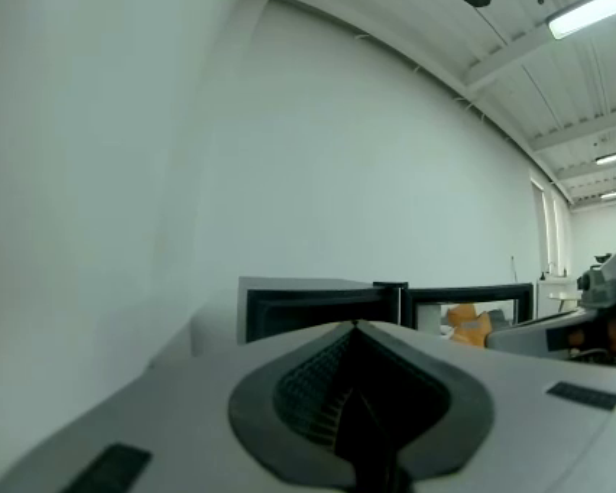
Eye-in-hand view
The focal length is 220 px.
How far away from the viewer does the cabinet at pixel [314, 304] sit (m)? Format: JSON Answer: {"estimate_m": 0.472}
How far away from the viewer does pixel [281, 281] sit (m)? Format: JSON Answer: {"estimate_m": 0.650}
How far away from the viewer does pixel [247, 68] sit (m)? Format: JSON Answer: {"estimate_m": 0.936}
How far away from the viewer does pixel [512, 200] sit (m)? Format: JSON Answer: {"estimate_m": 1.788}
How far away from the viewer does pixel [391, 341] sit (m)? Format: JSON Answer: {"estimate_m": 0.083}
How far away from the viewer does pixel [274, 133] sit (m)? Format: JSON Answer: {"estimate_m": 0.973}
